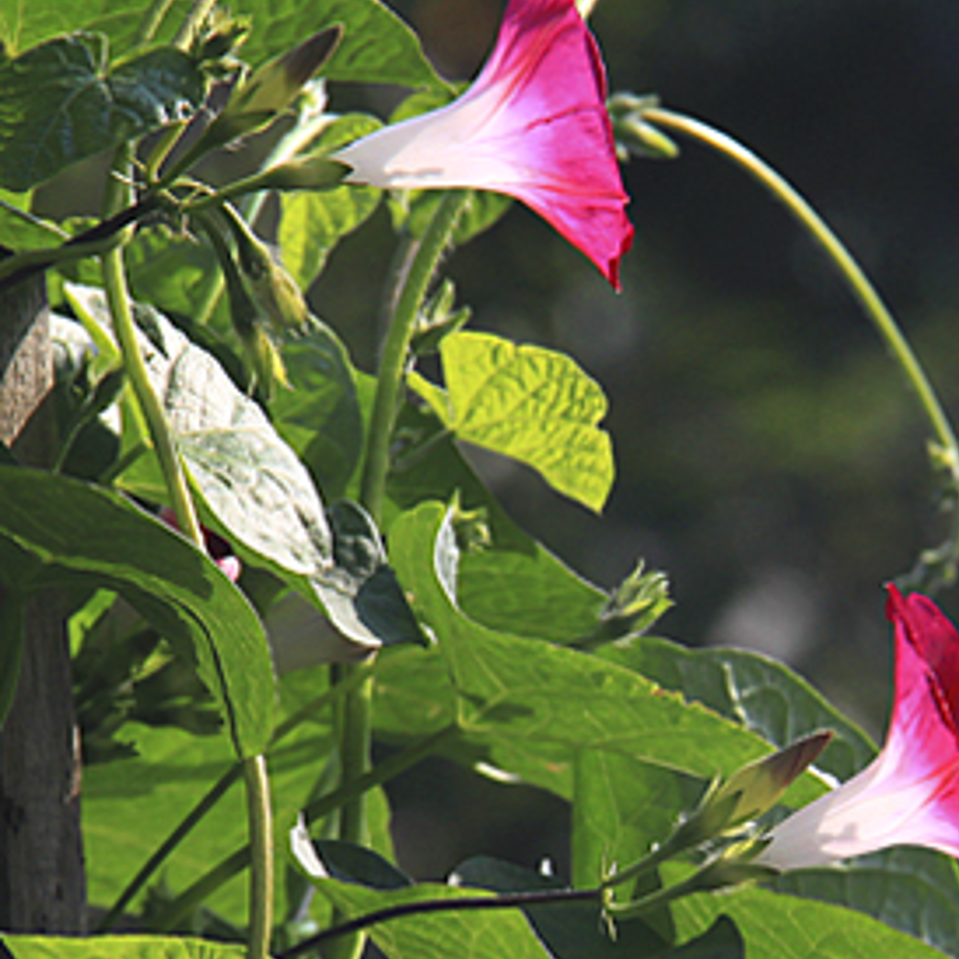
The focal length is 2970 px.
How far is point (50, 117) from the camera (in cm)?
34.8
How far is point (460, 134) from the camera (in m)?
0.393
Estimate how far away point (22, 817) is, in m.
0.394
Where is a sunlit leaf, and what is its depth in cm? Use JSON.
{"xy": [526, 411], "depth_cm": 45.5}
